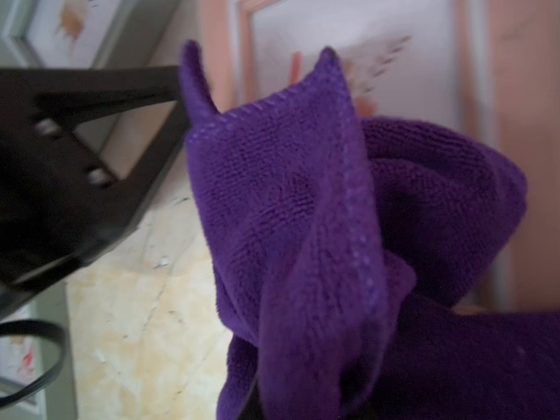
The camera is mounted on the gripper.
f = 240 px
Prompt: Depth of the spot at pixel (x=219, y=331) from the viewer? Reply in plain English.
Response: Estimated at 16.0 cm.

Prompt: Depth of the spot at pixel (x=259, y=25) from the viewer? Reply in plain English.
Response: Estimated at 12.6 cm.

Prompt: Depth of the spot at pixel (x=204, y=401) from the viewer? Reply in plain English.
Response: Estimated at 16.9 cm.

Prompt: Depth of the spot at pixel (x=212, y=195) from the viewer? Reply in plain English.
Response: Estimated at 8.8 cm.

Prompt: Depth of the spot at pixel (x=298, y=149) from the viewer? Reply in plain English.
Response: Estimated at 7.6 cm.

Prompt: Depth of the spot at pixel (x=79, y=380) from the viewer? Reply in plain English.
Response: Estimated at 23.5 cm.

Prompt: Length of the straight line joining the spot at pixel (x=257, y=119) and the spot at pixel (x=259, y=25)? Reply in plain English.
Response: It comes to 8.0 cm.

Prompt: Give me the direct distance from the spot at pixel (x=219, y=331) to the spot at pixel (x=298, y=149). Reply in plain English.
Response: About 13.3 cm, straight-line.

